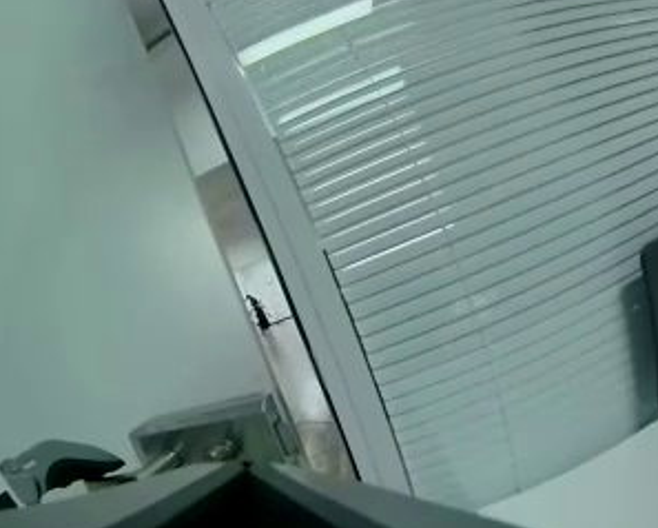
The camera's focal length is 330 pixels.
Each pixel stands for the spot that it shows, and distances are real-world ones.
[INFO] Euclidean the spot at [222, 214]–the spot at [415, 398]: 0.34 m.
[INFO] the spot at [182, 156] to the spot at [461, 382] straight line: 0.48 m.
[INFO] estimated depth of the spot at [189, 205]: 0.43 m.
